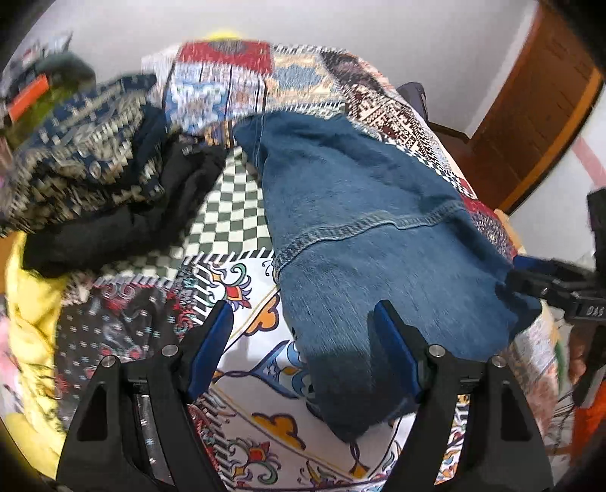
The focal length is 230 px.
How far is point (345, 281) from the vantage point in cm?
13.6

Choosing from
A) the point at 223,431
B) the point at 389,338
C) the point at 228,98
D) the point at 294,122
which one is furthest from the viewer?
the point at 228,98

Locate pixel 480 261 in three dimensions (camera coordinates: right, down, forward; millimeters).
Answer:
(149, 15, 153)

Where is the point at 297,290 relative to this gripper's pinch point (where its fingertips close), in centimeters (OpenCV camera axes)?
(-0.3, -0.5, 1.3)

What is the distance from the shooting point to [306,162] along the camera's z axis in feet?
0.635

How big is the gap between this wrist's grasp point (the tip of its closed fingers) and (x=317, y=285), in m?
0.016

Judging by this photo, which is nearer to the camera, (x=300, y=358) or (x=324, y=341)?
(x=324, y=341)

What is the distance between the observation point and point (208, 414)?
12.3 centimetres

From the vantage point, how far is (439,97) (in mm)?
1298

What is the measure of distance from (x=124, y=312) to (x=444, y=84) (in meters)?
2.044

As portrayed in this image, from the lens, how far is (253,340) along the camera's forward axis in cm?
15.9

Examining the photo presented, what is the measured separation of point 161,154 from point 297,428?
27.9 centimetres

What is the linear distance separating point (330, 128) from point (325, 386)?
21.4cm

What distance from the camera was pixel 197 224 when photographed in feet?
0.739

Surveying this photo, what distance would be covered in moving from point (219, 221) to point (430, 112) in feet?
6.340

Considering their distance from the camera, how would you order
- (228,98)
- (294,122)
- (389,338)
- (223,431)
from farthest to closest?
(228,98)
(294,122)
(223,431)
(389,338)

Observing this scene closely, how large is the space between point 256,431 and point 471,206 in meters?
0.450

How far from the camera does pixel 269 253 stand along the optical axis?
0.671ft

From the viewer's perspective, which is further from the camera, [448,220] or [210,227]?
[210,227]

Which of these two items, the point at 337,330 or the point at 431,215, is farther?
the point at 431,215

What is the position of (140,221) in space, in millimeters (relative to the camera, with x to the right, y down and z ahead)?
(-145, -20, 170)

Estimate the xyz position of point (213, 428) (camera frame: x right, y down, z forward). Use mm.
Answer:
(-63, 132, 117)

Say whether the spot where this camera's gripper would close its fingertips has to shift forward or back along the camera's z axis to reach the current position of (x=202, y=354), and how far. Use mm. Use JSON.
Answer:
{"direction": "back", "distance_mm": 60}

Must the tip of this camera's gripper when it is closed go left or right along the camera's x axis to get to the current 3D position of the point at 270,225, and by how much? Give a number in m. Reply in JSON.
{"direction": "left", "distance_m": 0.027}

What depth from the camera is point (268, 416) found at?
123mm

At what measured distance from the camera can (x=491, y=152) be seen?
1366 mm

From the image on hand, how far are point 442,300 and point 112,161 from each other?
26.0 centimetres
